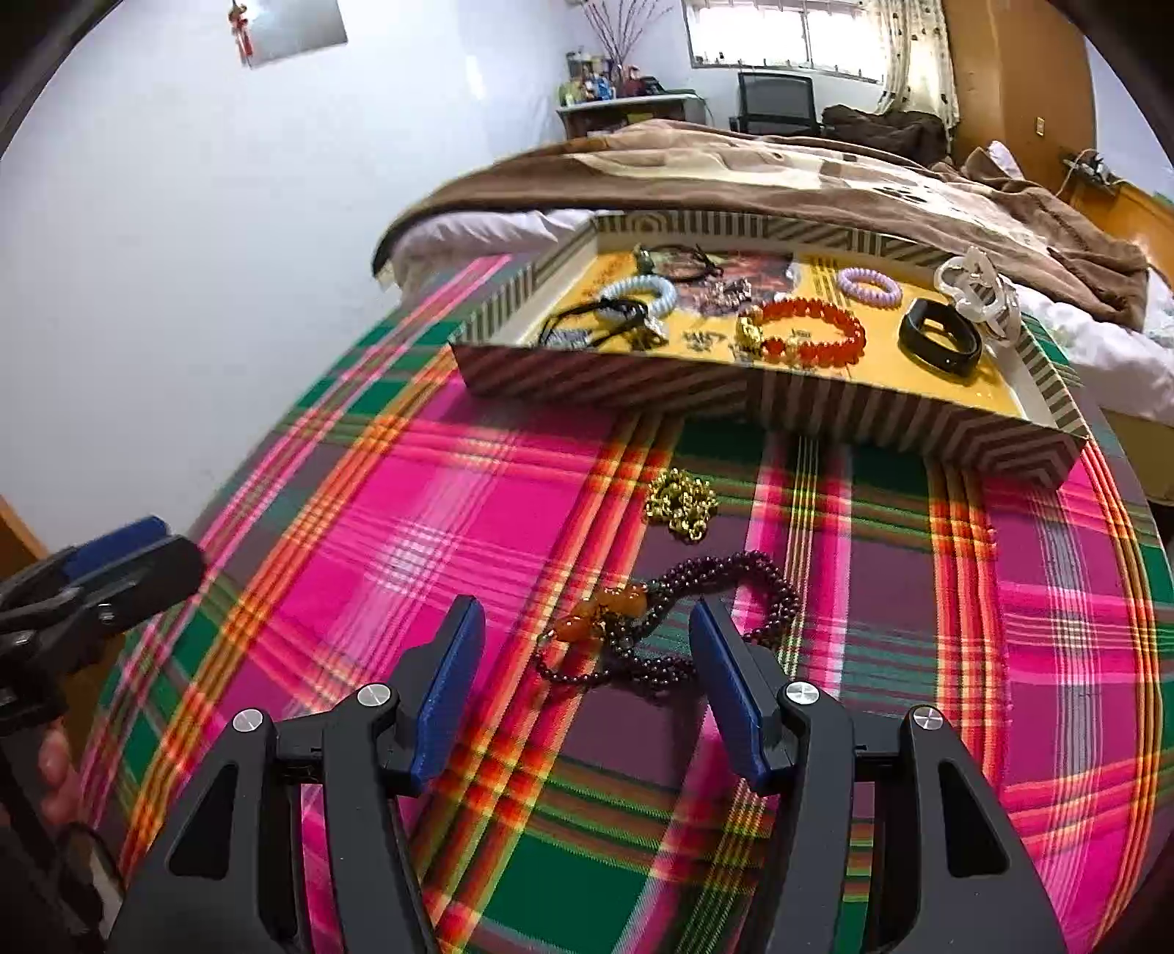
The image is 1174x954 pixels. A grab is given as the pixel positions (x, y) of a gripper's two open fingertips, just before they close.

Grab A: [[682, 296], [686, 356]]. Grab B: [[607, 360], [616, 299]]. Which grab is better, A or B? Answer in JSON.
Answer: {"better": "B", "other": "misses"}

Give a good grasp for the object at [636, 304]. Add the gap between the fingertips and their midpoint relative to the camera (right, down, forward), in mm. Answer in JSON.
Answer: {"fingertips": [[588, 358], [671, 309]], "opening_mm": 69, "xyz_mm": [28, -90, 241]}

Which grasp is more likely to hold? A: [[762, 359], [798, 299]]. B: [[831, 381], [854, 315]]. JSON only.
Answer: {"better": "A", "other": "slips"}

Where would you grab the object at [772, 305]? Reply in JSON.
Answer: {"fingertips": [[748, 301], [822, 379]]}

